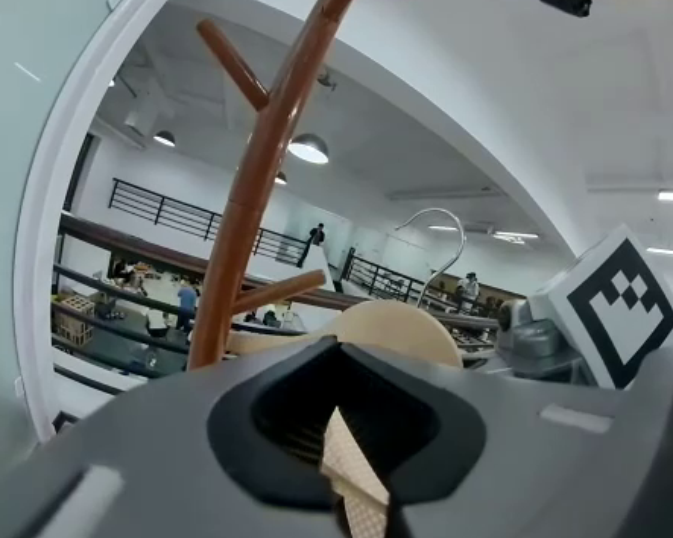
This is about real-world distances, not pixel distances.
Q1. What is the Euclidean distance between point (533, 193) and point (339, 301)?
A1. 7.0ft.

Q2. In terms of distance from the camera, does point (494, 126) exceed point (439, 60)?
A2. Yes.

Q3. Report the point-to-point distance between point (151, 224) and point (225, 189).
A3. 8.4ft.

Q4. How far does the camera sit from point (151, 224)?
A4. 18.7ft.

Q5. Tell me the distance between the camera and point (533, 193).
A5. 5.7ft.

Q6. How far away does point (413, 81) sit from the point where this was shot?
A6. 3.2ft.

